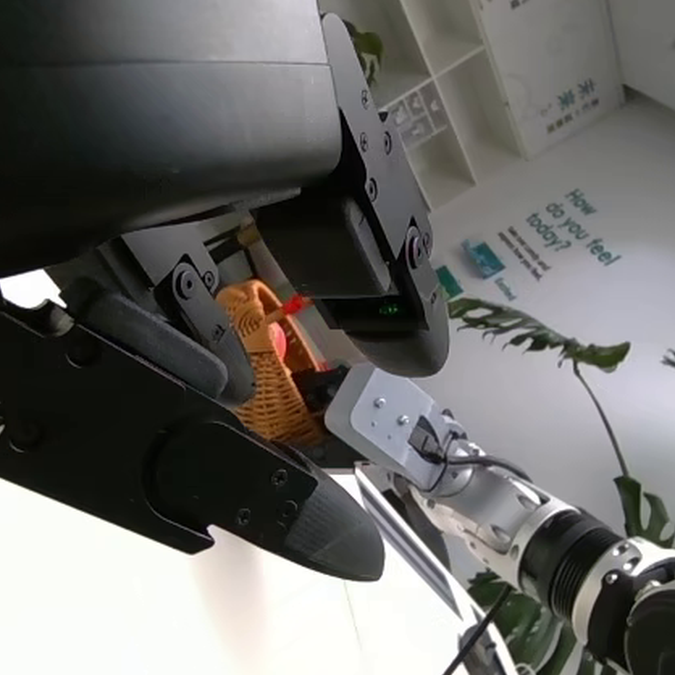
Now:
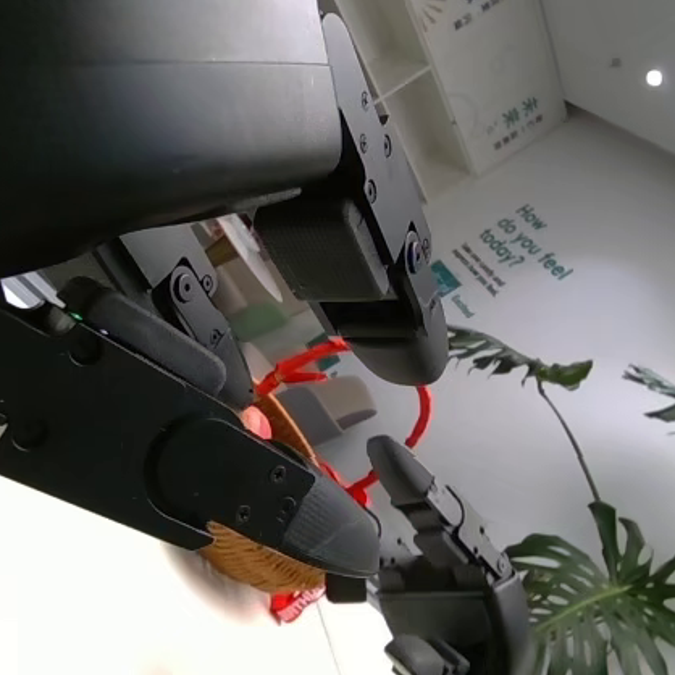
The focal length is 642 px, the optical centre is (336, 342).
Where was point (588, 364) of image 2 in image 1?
[626, 346]
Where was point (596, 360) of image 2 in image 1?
[634, 343]
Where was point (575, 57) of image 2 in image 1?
[635, 38]
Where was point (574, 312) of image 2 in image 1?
[618, 298]
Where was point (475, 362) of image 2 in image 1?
[510, 339]
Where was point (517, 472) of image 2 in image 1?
[550, 454]
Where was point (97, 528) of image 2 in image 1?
hidden
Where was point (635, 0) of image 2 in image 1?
out of view
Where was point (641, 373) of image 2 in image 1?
out of view
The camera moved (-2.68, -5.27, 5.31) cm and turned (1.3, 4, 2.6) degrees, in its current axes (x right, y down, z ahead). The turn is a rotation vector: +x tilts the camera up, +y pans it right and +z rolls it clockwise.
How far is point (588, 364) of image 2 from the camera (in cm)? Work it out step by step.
Match in image 1: (626, 346)
Lens distortion: small
With the camera's turn undone = (626, 346) rotated by (-1.3, -4, -2.6) degrees = (574, 348)
Shift in y = 348 - 364 = -16 px
Pixels from centre = 348 - 342 = 6 px
Depth = (focal length × move down - pixels from centre × move ahead) / shift = (642 × (-5.27) - 6 × 5.31) / (-16) = (-3383.34 - 31.86) / (-16) = -3415.2 / (-16) = 213.4 cm
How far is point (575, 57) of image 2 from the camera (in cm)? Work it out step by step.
Match in image 1: (635, 38)
Lens distortion: small
With the camera's turn undone = (635, 38) rotated by (-1.3, -4, -2.6) degrees = (566, 52)
Shift in x = 566 - 575 = -9 px, too small to triangulate
Depth ≈ 388.1 cm
